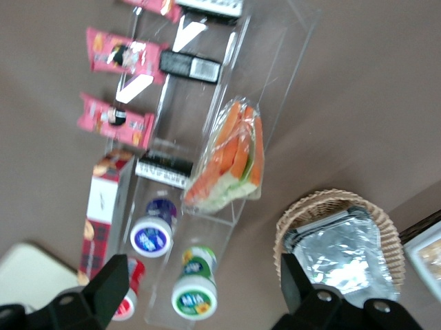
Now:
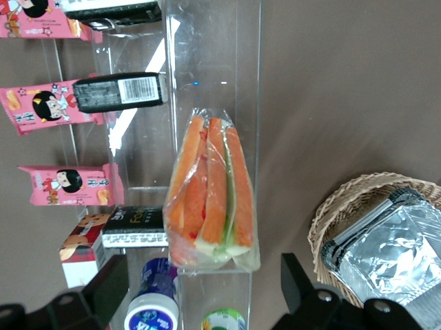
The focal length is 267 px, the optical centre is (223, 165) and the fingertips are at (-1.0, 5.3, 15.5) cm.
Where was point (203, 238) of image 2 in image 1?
[231, 172]
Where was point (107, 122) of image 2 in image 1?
[165, 83]
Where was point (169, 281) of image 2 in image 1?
[169, 216]
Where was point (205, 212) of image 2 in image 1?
[234, 160]
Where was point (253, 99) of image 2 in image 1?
[278, 101]
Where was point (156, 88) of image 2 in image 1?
[216, 73]
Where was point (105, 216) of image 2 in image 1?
[128, 154]
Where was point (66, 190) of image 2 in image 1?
[110, 124]
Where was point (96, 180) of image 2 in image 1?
[137, 123]
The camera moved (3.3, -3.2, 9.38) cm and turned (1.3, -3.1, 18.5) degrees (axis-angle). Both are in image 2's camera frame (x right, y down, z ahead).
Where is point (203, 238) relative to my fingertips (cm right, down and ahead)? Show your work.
In image 1: (231, 172)
Lens distortion: small
With the camera's turn undone = (231, 172) rotated by (-1.3, 3.1, -18.5) degrees = (248, 173)
Shift in y = 173 − 238 = -65 px
Pixels from centre = 173 − 165 = 8 px
Depth = (focal length × move down − pixels from centre × move ahead) / shift = (267 × (-3.2) − 8 × 9.38) / (-65) = (-854.4 − 75.04) / (-65) = -929.44 / (-65) = 14.3 cm
Right of the camera = (x − centre x) × depth / focal length = (203 − 223) × 14.3 / 267 = -1.1 cm
Down from the camera = (y − centre y) × depth / focal length = (238 − 165) × 14.3 / 267 = 3.9 cm
From the fingertips = (right, down, depth) − fingertips = (-1.1, 3.9, 14.3) − (-1.0, 5.3, 15.5) = (-0.1, -1.4, -1.2) cm
Is that point where the fingertips would close? maybe
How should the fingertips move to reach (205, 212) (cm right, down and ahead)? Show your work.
In image 1: (234, 160)
Lens distortion: small
With the camera's turn undone = (234, 160) rotated by (-1.3, 3.1, -18.5) degrees = (247, 160)
Shift in y = 160 − 212 = -52 px
Pixels from centre = 160 − 165 = -5 px
Depth = (focal length × move down − pixels from centre × move ahead) / shift = (267 × (-3.2) − (-5) × 9.38) / (-52) = (-854.4 − (-46.9)) / (-52) = -807.5 / (-52) = 15.5 cm
Right of the camera = (x − centre x) × depth / focal length = (205 − 223) × 15.5 / 267 = -1.0 cm
Down from the camera = (y − centre y) × depth / focal length = (212 − 165) × 15.5 / 267 = 2.7 cm
From the fingertips = (right, down, depth) − fingertips = (-1.0, 2.7, 15.5) − (-1.0, 5.3, 15.5) = (0.0, -2.6, 0.0) cm
Is that point where the fingertips would close? no
